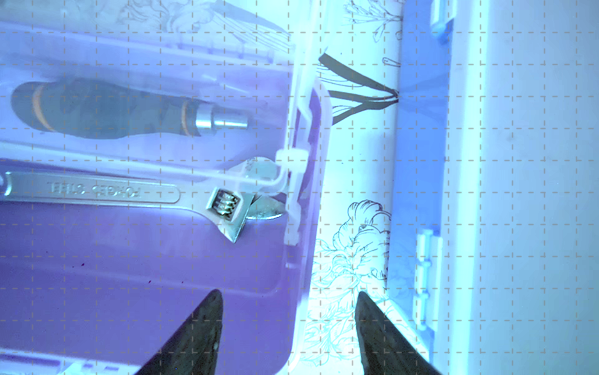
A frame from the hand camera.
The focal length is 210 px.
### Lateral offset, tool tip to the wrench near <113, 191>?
5.7 inches left.

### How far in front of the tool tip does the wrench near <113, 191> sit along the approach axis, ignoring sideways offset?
3.5 inches.

